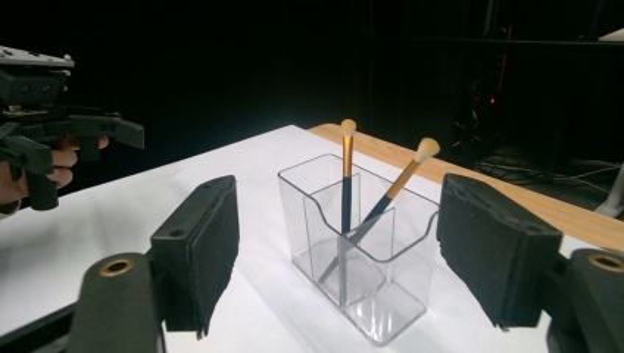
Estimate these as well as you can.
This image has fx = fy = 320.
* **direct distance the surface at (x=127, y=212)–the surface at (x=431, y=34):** 1.566 m
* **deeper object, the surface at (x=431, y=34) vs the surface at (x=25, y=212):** the surface at (x=431, y=34)
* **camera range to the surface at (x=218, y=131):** 0.958 m
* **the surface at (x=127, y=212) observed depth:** 0.432 m
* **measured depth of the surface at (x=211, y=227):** 0.074 m
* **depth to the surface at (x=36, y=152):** 0.249 m
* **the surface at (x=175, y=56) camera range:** 0.827 m
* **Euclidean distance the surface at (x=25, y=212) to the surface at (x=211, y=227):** 0.536 m
